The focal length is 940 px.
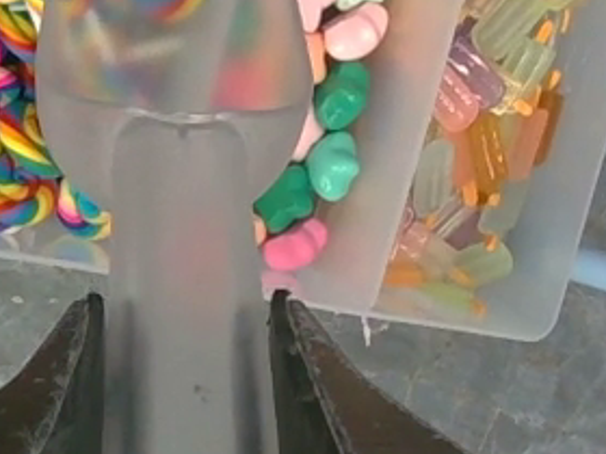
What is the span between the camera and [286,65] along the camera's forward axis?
167 mm

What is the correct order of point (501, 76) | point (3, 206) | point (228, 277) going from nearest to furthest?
point (228, 277) < point (3, 206) < point (501, 76)

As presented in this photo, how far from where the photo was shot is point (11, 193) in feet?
0.847

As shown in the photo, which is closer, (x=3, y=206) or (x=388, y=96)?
(x=3, y=206)

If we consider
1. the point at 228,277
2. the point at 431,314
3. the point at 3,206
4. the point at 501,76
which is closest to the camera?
the point at 228,277

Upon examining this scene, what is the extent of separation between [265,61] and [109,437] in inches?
3.01

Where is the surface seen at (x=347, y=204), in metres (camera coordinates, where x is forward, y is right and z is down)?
(0.320, 0.014, -0.008)

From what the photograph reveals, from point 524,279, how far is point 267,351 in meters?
0.224

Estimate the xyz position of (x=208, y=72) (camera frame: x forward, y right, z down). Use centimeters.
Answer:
(15.9, -1.6, -2.6)

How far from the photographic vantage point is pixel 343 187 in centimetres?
31.9

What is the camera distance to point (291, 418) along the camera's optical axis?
106 mm

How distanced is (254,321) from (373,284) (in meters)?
0.168

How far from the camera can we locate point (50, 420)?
92 millimetres

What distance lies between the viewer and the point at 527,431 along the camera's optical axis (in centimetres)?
41.8

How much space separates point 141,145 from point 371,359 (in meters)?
0.237

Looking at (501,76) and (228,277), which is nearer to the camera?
(228,277)

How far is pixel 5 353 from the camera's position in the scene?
1.006ft

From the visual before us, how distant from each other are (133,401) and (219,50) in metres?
0.065

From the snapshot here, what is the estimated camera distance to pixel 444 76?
318mm

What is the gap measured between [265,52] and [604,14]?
20.1 cm

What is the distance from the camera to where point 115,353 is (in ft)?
0.433

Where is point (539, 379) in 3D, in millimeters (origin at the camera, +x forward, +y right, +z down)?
(414, 100, 65)
